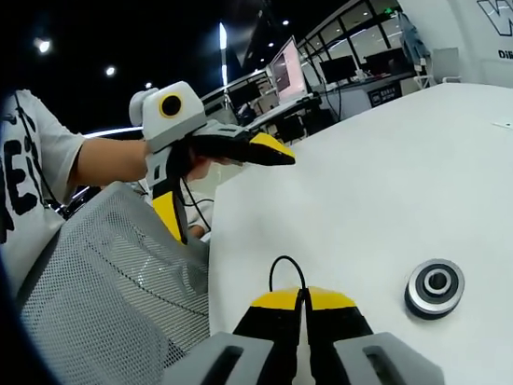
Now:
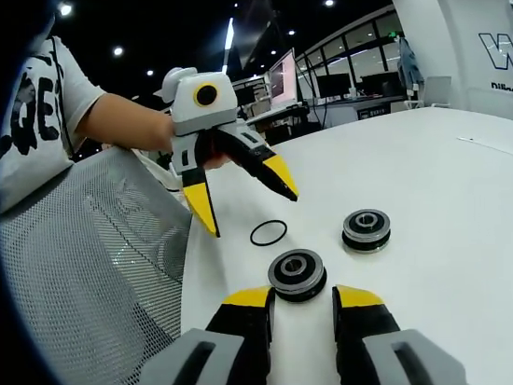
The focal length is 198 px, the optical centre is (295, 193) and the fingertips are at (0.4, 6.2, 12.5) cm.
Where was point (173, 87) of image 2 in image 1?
[138, 109]
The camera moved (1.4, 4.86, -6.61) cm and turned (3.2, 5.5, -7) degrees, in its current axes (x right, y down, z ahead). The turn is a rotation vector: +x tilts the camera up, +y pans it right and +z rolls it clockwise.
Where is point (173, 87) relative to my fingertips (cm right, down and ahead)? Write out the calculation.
In image 1: (138, 109)
Lens distortion: large, but it has little effect on this depth
Without the rotation = (138, 109) rotated by (-3.2, -5.5, 7) degrees = (121, 95)
Parallax in x = 121 - 173 = -52 px
Pixels from centre = 121 - 295 = -174 px
Depth = (focal length · move right - pixels from centre · move ahead) / parallax = (198 · 1.4 - (-174) · (-6.61)) / (-52) = (277.2 - 1150.14) / (-52) = -872.94 / (-52) = 16.8 cm
Right of the camera ≈ -13.9 cm
Down from the camera ≈ -12.1 cm
From the fingertips = (right, down, depth) - fingertips = (-13.9, -12.1, 16.8) - (0.4, 6.2, 12.5) = (-14.3, -18.3, 4.3) cm
If I closed now, would that point be between the fingertips? no
